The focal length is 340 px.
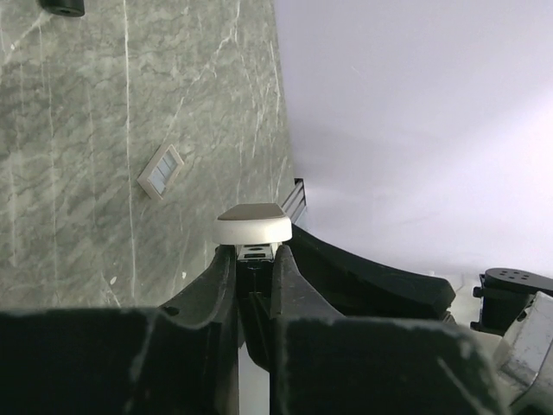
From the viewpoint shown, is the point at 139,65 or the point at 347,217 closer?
the point at 139,65

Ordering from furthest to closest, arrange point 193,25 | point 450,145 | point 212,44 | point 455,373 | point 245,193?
point 450,145, point 245,193, point 212,44, point 193,25, point 455,373

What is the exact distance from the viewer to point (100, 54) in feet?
0.929

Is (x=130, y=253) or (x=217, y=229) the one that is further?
(x=130, y=253)

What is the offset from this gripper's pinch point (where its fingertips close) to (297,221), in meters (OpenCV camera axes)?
(0.059, 0.011, 0.660)

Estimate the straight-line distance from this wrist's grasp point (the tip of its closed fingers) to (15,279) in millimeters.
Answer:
192

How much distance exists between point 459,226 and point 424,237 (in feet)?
0.254

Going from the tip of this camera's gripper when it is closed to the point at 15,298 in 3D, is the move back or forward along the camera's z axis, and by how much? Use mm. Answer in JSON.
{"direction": "forward", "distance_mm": 81}

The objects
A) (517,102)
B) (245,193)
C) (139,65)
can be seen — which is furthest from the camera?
(517,102)

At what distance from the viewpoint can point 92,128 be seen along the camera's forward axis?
0.279 meters

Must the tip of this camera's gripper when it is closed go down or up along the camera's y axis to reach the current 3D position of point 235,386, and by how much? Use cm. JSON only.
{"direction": "down", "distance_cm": 3.7}

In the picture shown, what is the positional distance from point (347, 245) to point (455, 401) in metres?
0.859

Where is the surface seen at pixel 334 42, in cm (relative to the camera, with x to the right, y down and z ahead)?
(11.6, -32.5, 65.5)

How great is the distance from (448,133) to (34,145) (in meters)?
0.676

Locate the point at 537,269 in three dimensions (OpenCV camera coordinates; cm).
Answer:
(57.4, 13.1, 73.3)

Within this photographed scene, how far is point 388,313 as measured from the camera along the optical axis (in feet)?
0.593

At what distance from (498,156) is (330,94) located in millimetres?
351

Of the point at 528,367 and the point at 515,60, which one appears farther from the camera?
the point at 515,60

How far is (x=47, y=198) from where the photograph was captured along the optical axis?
0.247 metres

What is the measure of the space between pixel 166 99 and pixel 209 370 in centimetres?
34.9

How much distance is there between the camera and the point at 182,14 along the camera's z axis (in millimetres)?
380

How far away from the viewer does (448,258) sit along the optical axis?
2.596 feet

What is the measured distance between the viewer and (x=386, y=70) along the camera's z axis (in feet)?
2.126

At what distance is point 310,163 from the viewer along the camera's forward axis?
0.793 metres

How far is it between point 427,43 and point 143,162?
0.550 metres

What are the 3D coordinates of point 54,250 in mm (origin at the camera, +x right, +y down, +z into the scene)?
(-167, 31, 253)

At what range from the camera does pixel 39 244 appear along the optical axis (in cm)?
24.3
